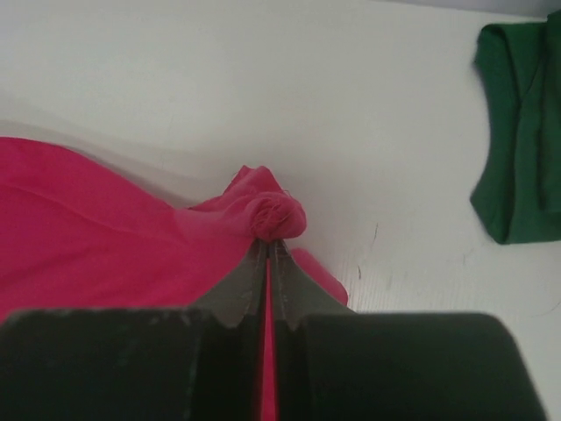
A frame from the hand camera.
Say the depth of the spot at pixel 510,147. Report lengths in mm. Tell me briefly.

Roughly 327 millimetres from the viewpoint.

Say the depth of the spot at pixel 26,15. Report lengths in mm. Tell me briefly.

Roughly 400 millimetres from the viewpoint.

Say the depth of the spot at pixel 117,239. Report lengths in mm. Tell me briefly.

Roughly 317 millimetres from the viewpoint.

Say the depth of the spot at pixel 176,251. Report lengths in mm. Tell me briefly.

Roughly 308 millimetres from the viewpoint.

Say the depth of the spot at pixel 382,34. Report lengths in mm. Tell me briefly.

Roughly 357 millimetres from the viewpoint.

